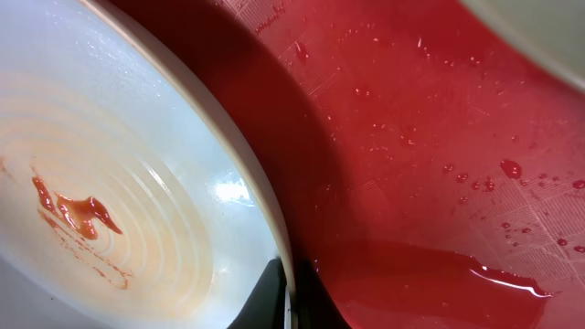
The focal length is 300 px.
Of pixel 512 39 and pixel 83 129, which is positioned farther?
pixel 83 129

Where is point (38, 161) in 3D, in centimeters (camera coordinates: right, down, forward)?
(-8.7, -0.1, 10.1)

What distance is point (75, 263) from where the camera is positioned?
0.12 meters

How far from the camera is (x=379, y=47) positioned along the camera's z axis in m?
0.06

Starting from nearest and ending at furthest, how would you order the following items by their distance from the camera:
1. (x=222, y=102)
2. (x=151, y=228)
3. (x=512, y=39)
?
(x=512, y=39), (x=222, y=102), (x=151, y=228)

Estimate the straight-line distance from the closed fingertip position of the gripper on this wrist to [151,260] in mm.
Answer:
54

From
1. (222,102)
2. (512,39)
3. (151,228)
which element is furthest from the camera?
(151,228)

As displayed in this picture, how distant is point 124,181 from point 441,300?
106mm

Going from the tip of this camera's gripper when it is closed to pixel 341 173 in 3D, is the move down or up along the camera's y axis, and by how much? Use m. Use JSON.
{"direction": "up", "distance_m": 0.032}

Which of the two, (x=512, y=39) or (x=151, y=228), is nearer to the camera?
(x=512, y=39)

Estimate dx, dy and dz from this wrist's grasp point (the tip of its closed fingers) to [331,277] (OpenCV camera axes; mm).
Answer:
(14, 2, 1)

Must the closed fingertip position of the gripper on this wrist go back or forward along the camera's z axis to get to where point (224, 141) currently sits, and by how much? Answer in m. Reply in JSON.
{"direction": "back", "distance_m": 0.020}

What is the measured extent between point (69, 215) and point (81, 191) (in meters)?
0.02

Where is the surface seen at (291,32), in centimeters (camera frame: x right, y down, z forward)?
(0.0, -2.9, 6.5)

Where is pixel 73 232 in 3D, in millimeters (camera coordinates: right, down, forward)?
(-85, 27, 116)

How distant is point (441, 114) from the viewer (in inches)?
2.55

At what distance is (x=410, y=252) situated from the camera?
0.08 metres

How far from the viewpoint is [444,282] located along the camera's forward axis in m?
0.09

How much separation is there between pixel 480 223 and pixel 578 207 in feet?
0.06

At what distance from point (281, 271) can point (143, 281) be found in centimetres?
7.0

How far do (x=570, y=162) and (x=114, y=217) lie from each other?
13.1cm

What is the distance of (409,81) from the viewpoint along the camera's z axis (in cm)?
6.3

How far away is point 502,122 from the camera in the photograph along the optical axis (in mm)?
62

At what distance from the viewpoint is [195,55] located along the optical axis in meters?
0.07

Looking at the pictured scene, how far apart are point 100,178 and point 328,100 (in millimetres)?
79

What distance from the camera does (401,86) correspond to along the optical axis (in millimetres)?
64
